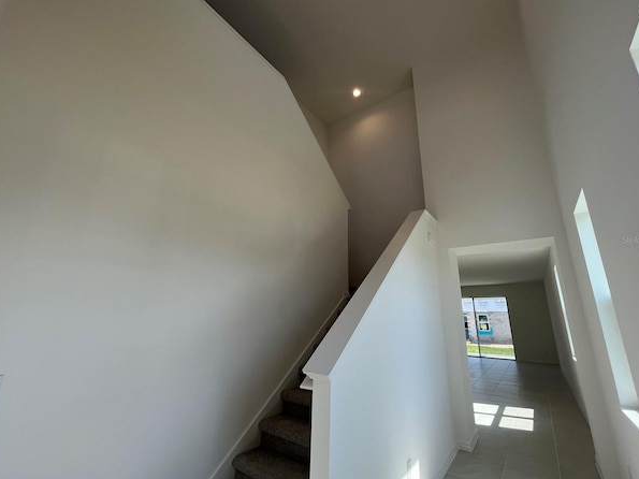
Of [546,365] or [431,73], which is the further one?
[546,365]

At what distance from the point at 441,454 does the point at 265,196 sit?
2.71 metres

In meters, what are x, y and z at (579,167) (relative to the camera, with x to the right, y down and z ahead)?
(1.62, -0.45, 1.74)

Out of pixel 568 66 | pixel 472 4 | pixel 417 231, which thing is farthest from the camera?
pixel 472 4

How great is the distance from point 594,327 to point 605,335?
0.32 metres

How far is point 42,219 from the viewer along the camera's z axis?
1328 mm

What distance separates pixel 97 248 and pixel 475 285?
9299mm

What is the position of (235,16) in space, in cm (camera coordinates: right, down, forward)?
(-101, -267, 333)

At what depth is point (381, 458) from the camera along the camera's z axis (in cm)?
158

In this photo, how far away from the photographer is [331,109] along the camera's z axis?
16.1ft

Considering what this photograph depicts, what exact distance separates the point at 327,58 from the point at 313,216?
243 centimetres

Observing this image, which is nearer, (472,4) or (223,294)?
(223,294)

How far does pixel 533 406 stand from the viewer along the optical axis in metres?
3.99

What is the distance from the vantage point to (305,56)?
3878 millimetres

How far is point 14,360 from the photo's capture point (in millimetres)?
1224

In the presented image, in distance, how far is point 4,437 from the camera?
1.19 m

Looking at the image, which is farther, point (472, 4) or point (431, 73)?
point (431, 73)

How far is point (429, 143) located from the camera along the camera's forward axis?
3.54 meters

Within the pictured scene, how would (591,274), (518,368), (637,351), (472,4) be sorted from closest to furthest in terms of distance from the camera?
(637,351) → (591,274) → (472,4) → (518,368)

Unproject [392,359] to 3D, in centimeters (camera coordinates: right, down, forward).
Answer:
(48, 79, 183)

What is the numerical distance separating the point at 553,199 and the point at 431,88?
207 centimetres

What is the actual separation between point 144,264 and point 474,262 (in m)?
4.61

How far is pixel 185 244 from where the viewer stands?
6.25 feet
